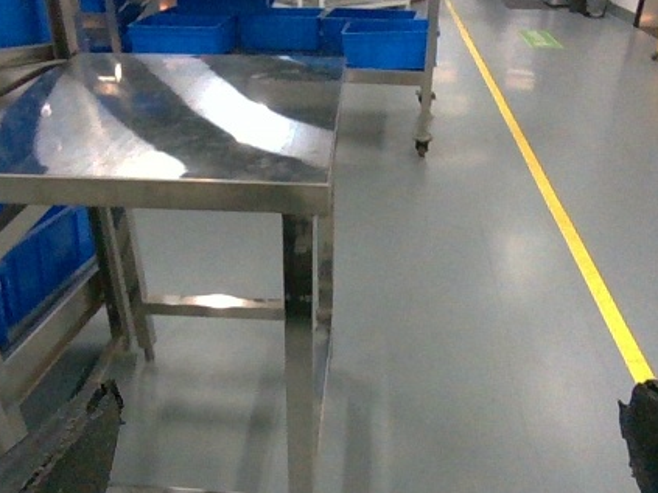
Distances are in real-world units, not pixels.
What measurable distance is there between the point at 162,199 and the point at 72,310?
81.5cm

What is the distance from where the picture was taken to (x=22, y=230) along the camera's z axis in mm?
955

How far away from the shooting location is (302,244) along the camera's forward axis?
29.06 inches

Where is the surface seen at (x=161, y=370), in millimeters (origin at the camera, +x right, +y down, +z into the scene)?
(-442, 326, 1595)

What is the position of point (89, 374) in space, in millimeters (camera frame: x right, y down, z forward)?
(-618, 328, 1559)

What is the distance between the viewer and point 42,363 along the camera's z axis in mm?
1260

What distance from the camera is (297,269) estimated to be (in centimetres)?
76.1

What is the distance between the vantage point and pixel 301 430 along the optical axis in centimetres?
89.3

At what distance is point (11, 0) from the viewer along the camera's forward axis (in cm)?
114.2

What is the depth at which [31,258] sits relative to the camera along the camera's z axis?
130.3 cm

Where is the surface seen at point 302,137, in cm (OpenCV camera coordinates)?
(-3.7, -14.6, 82.9)

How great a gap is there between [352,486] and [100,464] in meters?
1.298

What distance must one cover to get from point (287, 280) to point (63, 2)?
2.650ft

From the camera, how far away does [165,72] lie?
114.6 centimetres

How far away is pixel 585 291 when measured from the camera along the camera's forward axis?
1972 mm

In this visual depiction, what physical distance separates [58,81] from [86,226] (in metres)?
0.592
